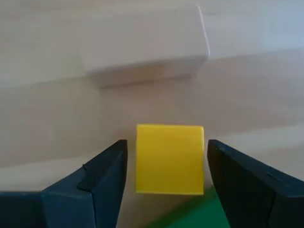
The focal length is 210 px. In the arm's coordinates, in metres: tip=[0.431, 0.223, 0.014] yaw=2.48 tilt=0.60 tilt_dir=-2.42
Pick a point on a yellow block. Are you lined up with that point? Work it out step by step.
Yellow block: pixel (169, 158)
Spot straight below the gripper: (164, 150)
Error right in the image ≈ -0.001 m
Error up in the image ≈ -0.005 m
Image right, in the arm's axes = (cos(yaw), sin(yaw)) = (cos(2.48), sin(2.48)) = (-0.789, 0.614)
Image up, in the arm's axes = (-sin(yaw), cos(yaw)) = (-0.614, -0.789)
Move = error right × image right + error up × image up = -0.001 × (-0.789, 0.614) + (-0.005) × (-0.614, -0.789) = (0.004, 0.003) m
Goal = tip + move = (0.431, 0.223) + (0.004, 0.003) = (0.435, 0.226) m
Length of the move = √(0.004² + 0.003²) = 0.005 m
Lined up (within 0.02 m)? 0.005 < 0.02, so yes
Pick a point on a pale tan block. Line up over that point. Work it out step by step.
Pale tan block: pixel (143, 51)
Spot straight below the gripper: (164, 150)
Error right in the image ≈ -0.013 m
Error up in the image ≈ 0.046 m
Image right, in the arm's axes = (cos(yaw), sin(yaw)) = (cos(2.48), sin(2.48)) = (-0.789, 0.614)
Image up, in the arm's axes = (-sin(yaw), cos(yaw)) = (-0.614, -0.789)
Move = error right × image right + error up × image up = -0.013 × (-0.789, 0.614) + 0.046 × (-0.614, -0.789) = (-0.018, -0.044) m
Goal = tip + move = (0.431, 0.223) + (-0.018, -0.044) = (0.413, 0.179) m
Length of the move = √((-0.018)² + (-0.044)²) = 0.048 m
Lined up before moving (within 0.02 m)? 0.048 ≥ 0.02, so no
